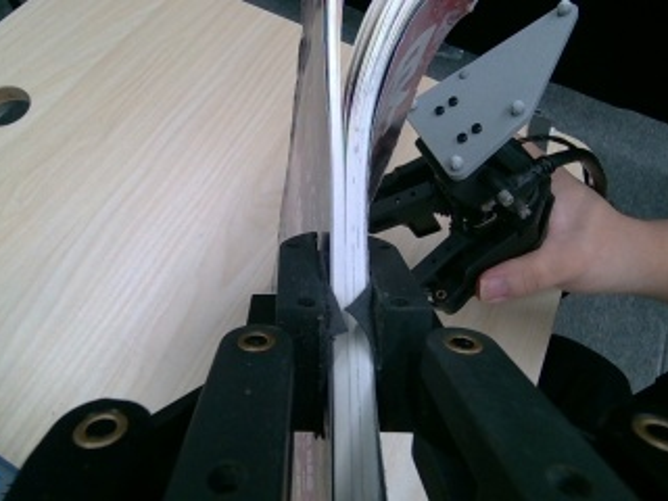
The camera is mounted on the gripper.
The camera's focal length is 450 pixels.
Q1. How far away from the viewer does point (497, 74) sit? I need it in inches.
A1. 8.5 in.

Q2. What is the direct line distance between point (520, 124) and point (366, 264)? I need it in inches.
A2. 5.9 in.

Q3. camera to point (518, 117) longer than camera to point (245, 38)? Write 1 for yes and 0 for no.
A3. 0

